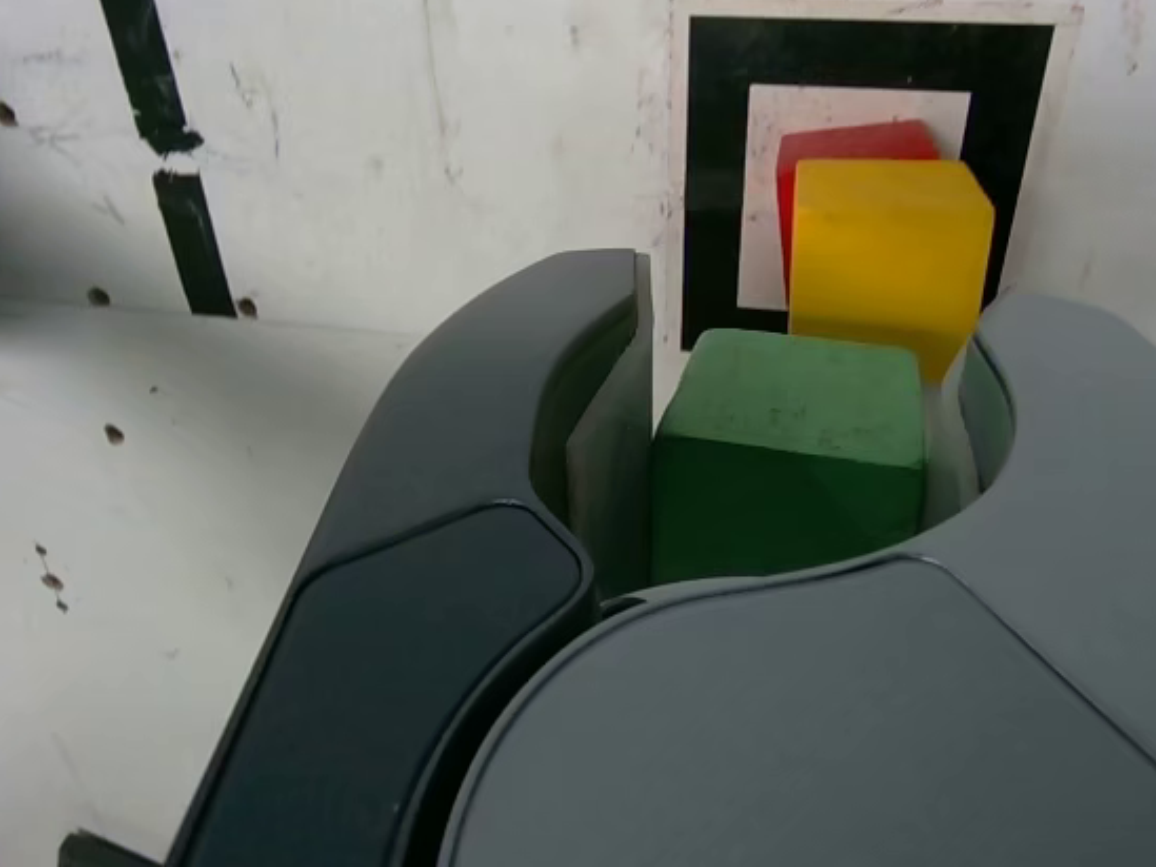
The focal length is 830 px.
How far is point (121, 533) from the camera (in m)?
0.38
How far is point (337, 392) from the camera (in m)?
0.32
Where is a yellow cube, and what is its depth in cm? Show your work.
Location: (889, 234)
Endpoints: (791, 264), (985, 272)
Size in the image = √((985 − 791)² + (272 − 264)²) = 194 px
Physical size ≈ 3.7 cm
Distance = focal length × physical size / size in the image = 830 × 3.7 / 194 = 15.8 cm
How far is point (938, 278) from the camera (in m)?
0.16
